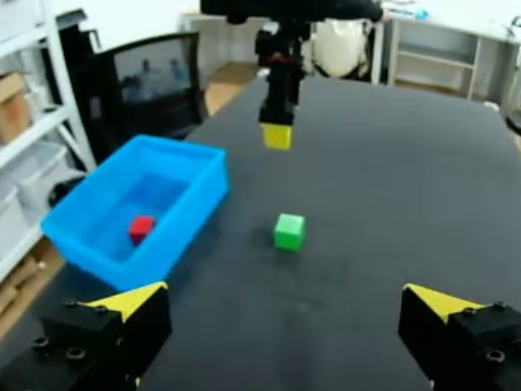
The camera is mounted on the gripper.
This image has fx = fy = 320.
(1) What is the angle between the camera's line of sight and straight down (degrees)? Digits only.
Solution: 51
